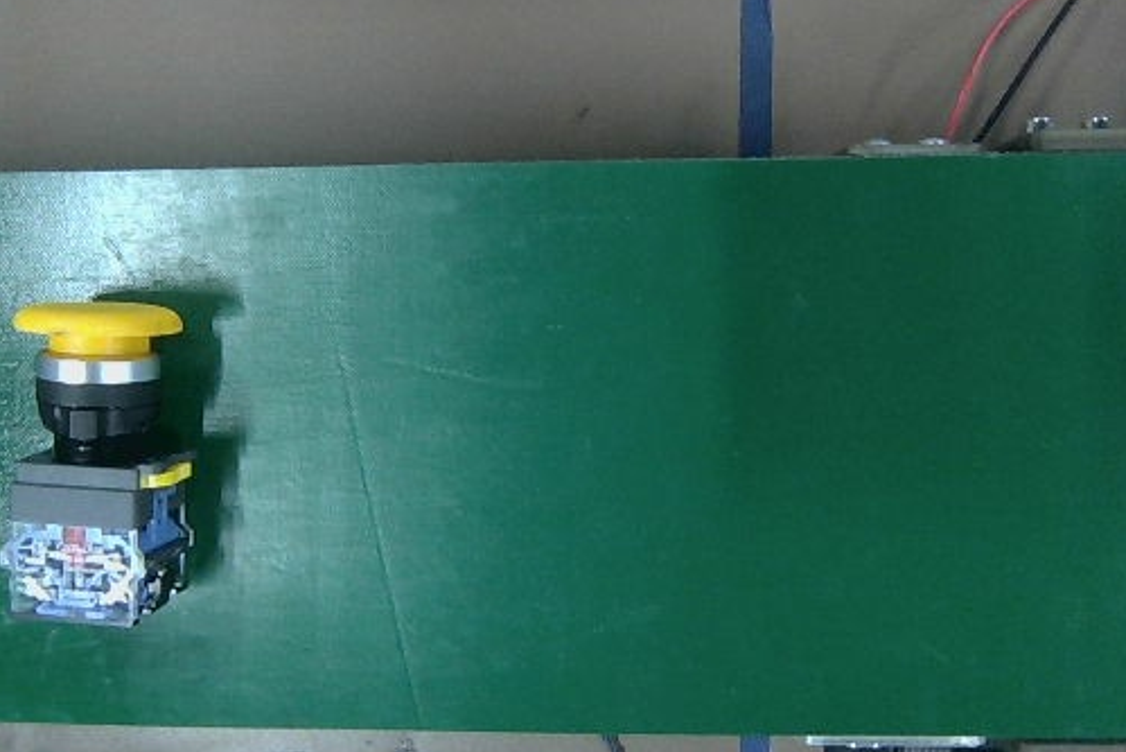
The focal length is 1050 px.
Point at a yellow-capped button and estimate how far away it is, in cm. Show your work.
Pixel: (104, 330)
Edges: (98, 301), (98, 357)
Span in pixels = 357 − 301 = 56 px
Actual span ≈ 1.5 cm
Distance from the camera = focal length × actual span ÷ span in pixels = 1050 × 1.5 ÷ 56 = 28.1 cm
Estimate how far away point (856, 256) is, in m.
0.268
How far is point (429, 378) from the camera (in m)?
0.277
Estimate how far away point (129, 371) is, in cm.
26.6
